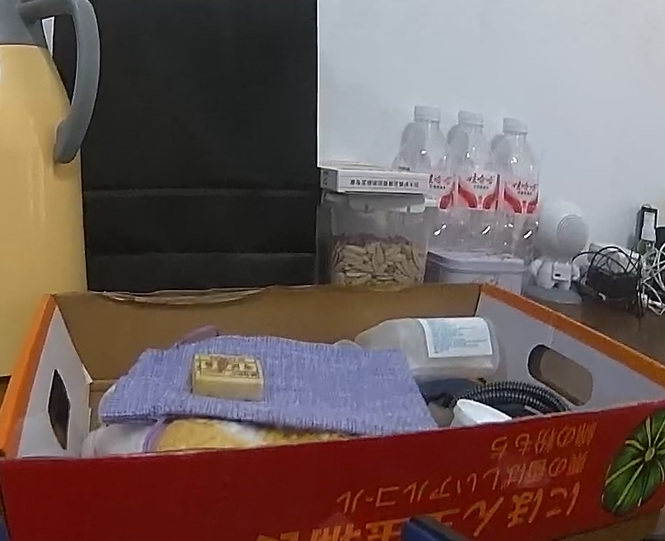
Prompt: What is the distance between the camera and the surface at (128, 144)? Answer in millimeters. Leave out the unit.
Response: 553

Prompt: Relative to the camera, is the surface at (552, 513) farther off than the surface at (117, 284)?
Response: Nope

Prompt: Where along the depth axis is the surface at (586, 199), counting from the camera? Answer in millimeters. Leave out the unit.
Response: 853

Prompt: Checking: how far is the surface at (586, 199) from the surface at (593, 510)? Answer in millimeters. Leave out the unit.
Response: 673

